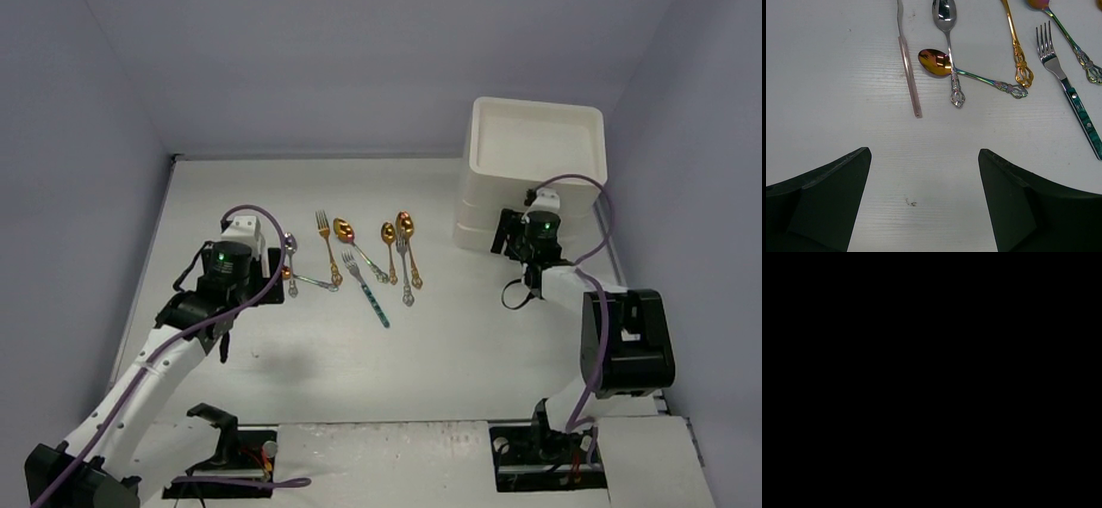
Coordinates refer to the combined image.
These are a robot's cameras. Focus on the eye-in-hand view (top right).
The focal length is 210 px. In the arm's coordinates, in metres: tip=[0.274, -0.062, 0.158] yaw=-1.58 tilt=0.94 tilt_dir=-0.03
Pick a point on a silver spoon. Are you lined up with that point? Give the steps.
Silver spoon: pixel (945, 13)
Spot straight below the gripper: (925, 146)
Error right in the image ≈ 0.027 m
Error up in the image ≈ 0.184 m
Image right, in the arm's axes = (cos(yaw), sin(yaw)) = (cos(-1.58), sin(-1.58)) = (-0.009, -1.000)
Image up, in the arm's axes = (-sin(yaw), cos(yaw)) = (1.000, -0.009)
Move = error right × image right + error up × image up = 0.027 × (-0.009, -1.000) + 0.184 × (1.000, -0.009) = (0.184, -0.029) m
Target = tip + move = (0.274, -0.062) + (0.184, -0.029) = (0.458, -0.091) m
Length of the move = √(0.184² + (-0.029)²) = 0.186 m
Lined up (within 0.02 m)? 0.186 ≥ 0.02, so no
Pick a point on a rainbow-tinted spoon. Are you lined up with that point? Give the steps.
Rainbow-tinted spoon: pixel (934, 60)
Spot straight below the gripper: (925, 146)
Error right in the image ≈ 0.012 m
Error up in the image ≈ 0.118 m
Image right, in the arm's axes = (cos(yaw), sin(yaw)) = (cos(-1.58), sin(-1.58)) = (-0.009, -1.000)
Image up, in the arm's axes = (-sin(yaw), cos(yaw)) = (1.000, -0.009)
Move = error right × image right + error up × image up = 0.012 × (-0.009, -1.000) + 0.118 × (1.000, -0.009) = (0.118, -0.013) m
Target = tip + move = (0.274, -0.062) + (0.118, -0.013) = (0.392, -0.075) m
Length of the move = √(0.118² + (-0.013)²) = 0.119 m
Lined up (within 0.02 m)? 0.119 ≥ 0.02, so no
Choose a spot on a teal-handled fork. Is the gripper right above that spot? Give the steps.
Teal-handled fork: pixel (1073, 96)
Spot straight below the gripper: (925, 146)
Error right in the image ≈ 0.209 m
Error up in the image ≈ 0.072 m
Image right, in the arm's axes = (cos(yaw), sin(yaw)) = (cos(-1.58), sin(-1.58)) = (-0.009, -1.000)
Image up, in the arm's axes = (-sin(yaw), cos(yaw)) = (1.000, -0.009)
Move = error right × image right + error up × image up = 0.209 × (-0.009, -1.000) + 0.072 × (1.000, -0.009) = (0.070, -0.210) m
Target = tip + move = (0.274, -0.062) + (0.070, -0.210) = (0.344, -0.272) m
Length of the move = √(0.070² + (-0.210)²) = 0.221 m
Lined up (within 0.02 m)? 0.221 ≥ 0.02, so no
